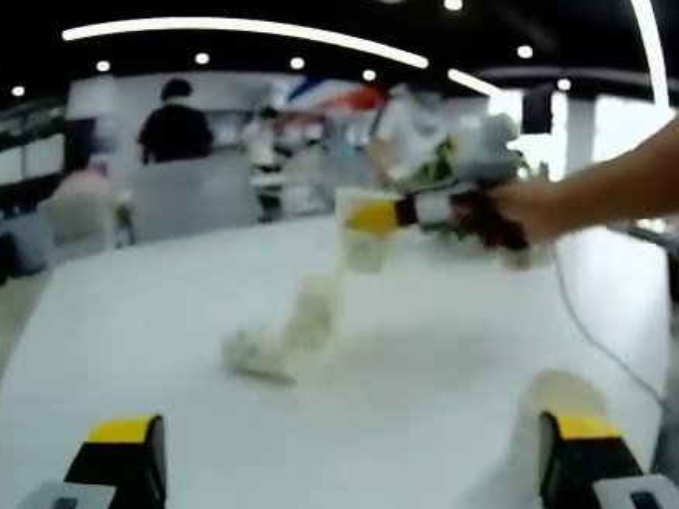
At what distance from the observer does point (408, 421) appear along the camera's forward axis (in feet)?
0.976

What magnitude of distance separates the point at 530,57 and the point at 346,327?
16.776ft

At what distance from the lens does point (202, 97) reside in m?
4.288

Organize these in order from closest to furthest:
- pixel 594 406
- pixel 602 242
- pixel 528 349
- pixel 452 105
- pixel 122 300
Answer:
pixel 594 406
pixel 528 349
pixel 122 300
pixel 602 242
pixel 452 105

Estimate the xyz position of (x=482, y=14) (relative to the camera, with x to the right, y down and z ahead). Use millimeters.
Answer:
(1616, -2813, 2792)

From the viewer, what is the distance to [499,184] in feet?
1.012

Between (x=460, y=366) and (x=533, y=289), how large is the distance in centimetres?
36.8

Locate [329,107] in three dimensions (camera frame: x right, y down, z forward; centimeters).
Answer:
(-17.6, -255.1, 530.4)

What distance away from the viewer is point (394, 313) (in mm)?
526

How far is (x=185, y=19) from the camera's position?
2.496 metres

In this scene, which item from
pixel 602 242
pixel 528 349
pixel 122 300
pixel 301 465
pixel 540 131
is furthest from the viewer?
pixel 540 131

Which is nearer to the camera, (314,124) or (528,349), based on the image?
(528,349)

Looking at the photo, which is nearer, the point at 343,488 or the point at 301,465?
the point at 343,488

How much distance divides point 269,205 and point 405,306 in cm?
240.7

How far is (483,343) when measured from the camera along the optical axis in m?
0.436

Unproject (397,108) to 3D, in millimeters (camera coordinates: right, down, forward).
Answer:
(285, -730, 1516)

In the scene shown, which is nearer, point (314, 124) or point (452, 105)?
point (314, 124)

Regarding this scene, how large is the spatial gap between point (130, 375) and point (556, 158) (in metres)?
5.786

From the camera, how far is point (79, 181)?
150.5cm

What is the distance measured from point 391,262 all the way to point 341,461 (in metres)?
0.564

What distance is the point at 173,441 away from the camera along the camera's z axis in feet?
0.825

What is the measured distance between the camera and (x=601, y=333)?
43.5 cm

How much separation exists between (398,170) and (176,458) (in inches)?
58.19
